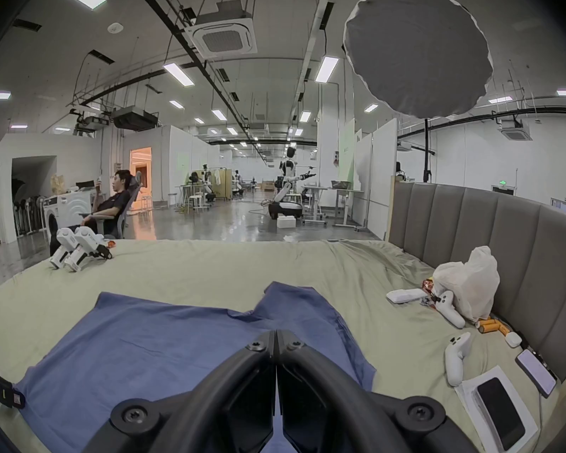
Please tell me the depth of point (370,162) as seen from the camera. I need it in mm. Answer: 3256 mm
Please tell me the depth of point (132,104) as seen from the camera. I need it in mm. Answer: 4871 mm
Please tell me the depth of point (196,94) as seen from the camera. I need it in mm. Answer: 5797 mm
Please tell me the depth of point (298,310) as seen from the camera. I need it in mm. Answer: 433 mm
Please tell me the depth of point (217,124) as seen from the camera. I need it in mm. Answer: 7053 mm
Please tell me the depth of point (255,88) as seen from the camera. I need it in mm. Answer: 6211 mm
